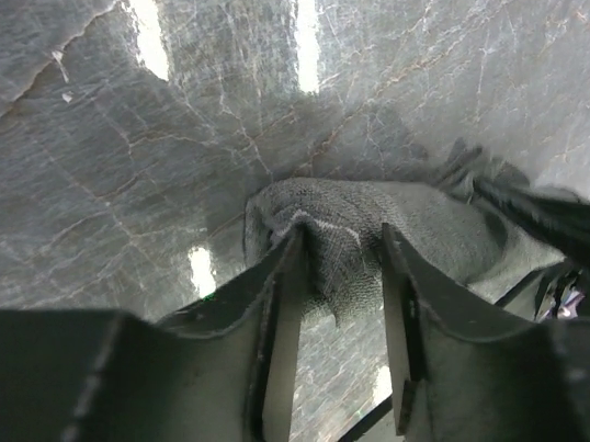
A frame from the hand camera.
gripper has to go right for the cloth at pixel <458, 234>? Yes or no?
yes
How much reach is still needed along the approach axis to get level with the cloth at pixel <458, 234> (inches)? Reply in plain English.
The forward distance from the fingertips along the gripper's axis to the cloth at pixel <458, 234> is 1.2 in.
